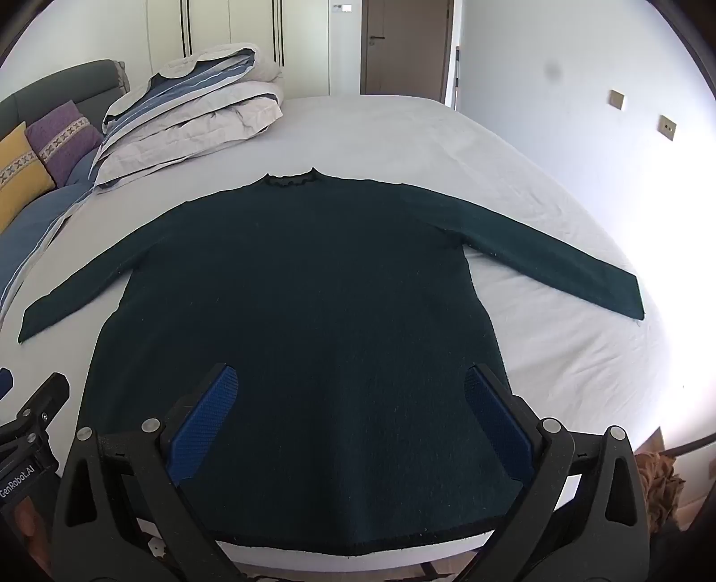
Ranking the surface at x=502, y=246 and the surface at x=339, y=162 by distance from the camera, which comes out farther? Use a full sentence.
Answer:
Of the surface at x=502, y=246 and the surface at x=339, y=162, the one sitting further away is the surface at x=339, y=162.
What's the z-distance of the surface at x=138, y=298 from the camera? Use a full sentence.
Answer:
The surface at x=138, y=298 sits 28.0 centimeters from the camera.
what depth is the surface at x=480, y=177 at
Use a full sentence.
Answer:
The camera sees the surface at x=480, y=177 at a depth of 52.2 centimeters.
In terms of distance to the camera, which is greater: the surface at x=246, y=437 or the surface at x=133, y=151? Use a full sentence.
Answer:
In this photo, of the surface at x=246, y=437 and the surface at x=133, y=151, the more distant one is the surface at x=133, y=151.
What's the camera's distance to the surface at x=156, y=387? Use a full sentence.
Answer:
The distance between the lens and the surface at x=156, y=387 is 20.7 centimeters.
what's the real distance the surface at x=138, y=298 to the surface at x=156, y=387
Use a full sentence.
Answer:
Measured in 3D, the distance from the surface at x=138, y=298 to the surface at x=156, y=387 is 14.0 centimeters.
